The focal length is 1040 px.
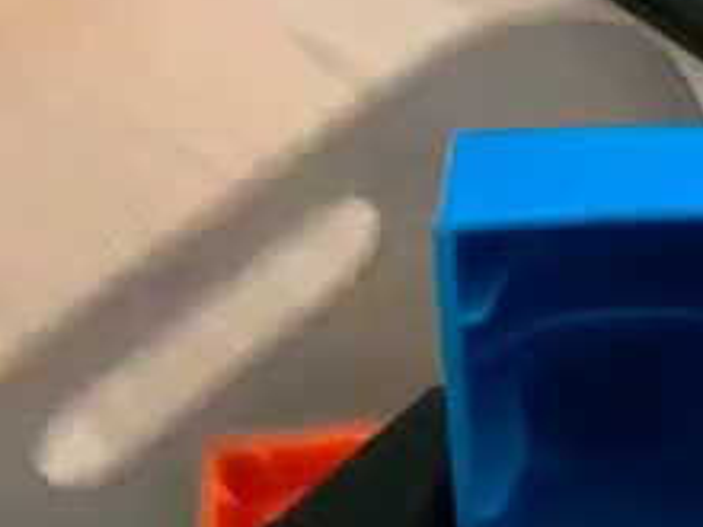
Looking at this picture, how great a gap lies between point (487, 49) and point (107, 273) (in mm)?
103

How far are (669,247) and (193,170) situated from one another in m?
0.178

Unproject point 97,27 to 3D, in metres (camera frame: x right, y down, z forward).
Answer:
(-0.063, -0.060, 0.272)

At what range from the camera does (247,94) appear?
254mm

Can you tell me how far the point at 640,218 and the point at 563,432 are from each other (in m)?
0.030

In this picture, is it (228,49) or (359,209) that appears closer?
(359,209)

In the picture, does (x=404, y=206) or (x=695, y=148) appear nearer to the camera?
(x=695, y=148)

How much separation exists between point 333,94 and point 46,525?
11.4 cm

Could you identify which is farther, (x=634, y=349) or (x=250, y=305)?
(x=250, y=305)

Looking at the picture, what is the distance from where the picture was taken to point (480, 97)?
9.62 inches

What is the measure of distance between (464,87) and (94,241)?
0.091 m

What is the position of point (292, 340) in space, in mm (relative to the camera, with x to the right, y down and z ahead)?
(-11, 16, 217)

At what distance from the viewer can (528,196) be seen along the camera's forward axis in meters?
0.074

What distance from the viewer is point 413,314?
0.216 metres

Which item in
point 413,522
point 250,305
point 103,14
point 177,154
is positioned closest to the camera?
point 413,522

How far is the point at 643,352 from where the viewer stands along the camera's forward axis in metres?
0.088

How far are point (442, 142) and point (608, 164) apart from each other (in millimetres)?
160

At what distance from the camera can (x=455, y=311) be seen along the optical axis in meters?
0.072

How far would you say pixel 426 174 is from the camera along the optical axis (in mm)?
235

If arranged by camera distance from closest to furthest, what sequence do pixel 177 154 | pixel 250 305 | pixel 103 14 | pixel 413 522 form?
pixel 413 522 → pixel 250 305 → pixel 177 154 → pixel 103 14

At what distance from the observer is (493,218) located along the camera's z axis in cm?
7.1

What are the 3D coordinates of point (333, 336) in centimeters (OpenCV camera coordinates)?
(-0.3, 1.5, 21.6)

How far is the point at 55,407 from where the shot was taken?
8.53 inches
